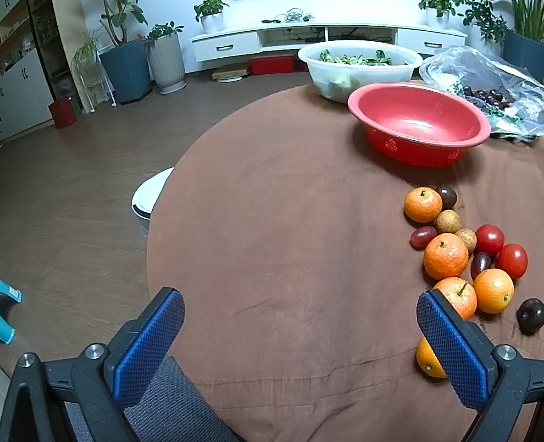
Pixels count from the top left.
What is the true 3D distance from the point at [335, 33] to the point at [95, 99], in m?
Around 2.348 meters, point to point.
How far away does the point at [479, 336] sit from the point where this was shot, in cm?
I'd say 6.7 centimeters.
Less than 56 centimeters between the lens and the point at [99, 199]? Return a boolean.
False
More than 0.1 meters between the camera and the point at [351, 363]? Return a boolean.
True
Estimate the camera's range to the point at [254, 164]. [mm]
Its depth is about 360 millimeters.
